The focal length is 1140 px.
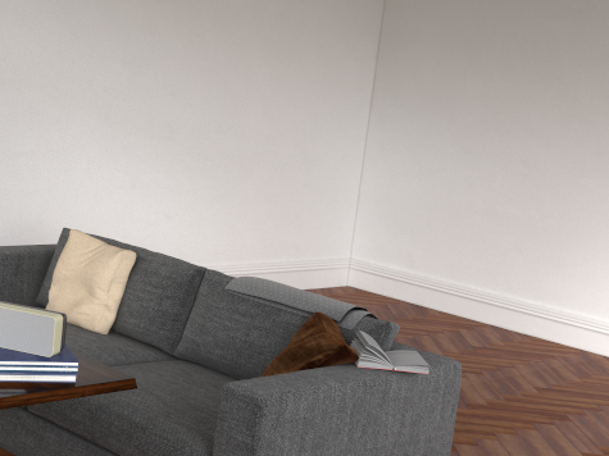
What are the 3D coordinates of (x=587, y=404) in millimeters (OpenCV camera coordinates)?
(1683, 1054, 6908)

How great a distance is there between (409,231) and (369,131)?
94 centimetres

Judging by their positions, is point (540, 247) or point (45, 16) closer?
point (45, 16)

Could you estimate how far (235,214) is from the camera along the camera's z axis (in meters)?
8.70

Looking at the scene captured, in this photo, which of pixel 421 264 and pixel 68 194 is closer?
pixel 68 194

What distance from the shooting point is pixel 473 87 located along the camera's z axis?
9051 mm

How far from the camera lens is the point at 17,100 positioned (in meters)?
7.03

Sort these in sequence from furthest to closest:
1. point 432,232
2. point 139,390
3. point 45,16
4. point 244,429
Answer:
point 432,232 > point 45,16 > point 139,390 > point 244,429

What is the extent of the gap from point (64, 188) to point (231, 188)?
1571 millimetres

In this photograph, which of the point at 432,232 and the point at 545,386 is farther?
the point at 432,232

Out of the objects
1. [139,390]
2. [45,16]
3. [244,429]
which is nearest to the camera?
[244,429]

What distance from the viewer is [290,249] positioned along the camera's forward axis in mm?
9264

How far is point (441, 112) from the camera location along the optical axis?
9.25 meters

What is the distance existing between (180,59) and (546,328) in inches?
133

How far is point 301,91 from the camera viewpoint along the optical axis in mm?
9022

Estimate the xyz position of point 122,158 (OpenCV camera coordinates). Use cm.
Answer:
(-125, -48, 776)

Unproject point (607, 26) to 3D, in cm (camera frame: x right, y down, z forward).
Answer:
(214, -144, 833)

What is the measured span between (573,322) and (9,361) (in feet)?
19.6

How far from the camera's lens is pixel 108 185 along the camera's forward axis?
303 inches

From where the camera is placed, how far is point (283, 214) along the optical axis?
912 centimetres

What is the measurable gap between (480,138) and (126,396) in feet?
16.9

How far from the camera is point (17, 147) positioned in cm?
709

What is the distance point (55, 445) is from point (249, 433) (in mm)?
1105
